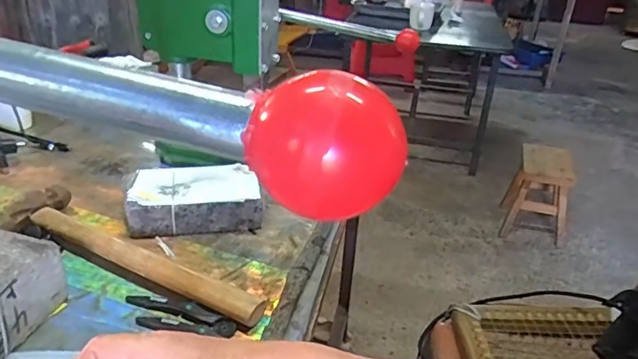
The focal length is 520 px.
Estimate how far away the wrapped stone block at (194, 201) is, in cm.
62.3
